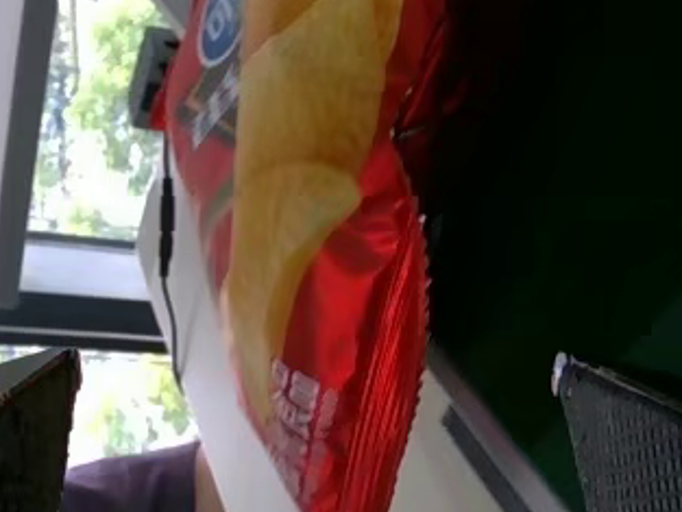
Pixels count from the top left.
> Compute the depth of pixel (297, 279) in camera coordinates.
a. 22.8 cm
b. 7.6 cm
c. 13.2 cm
c
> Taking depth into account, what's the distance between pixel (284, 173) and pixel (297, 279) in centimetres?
1.7 cm
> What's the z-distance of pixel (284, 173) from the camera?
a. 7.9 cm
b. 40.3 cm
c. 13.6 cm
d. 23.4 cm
c
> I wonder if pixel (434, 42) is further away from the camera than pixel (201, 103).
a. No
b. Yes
a
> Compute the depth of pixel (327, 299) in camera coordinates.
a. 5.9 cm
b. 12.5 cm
b
